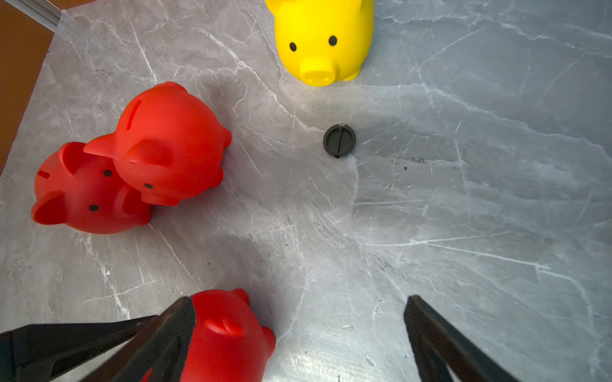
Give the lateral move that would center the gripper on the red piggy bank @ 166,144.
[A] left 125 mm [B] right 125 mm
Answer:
[A] left 125 mm
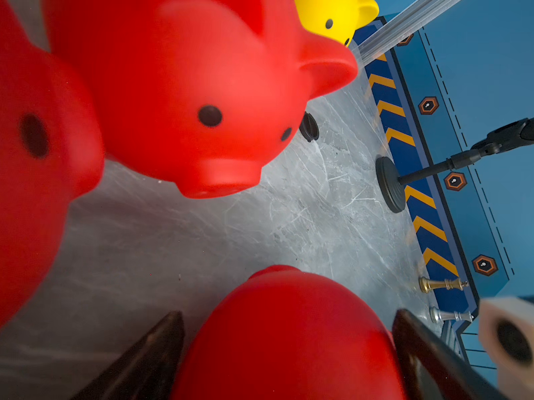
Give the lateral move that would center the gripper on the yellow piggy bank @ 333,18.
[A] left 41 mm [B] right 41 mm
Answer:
[B] right 41 mm
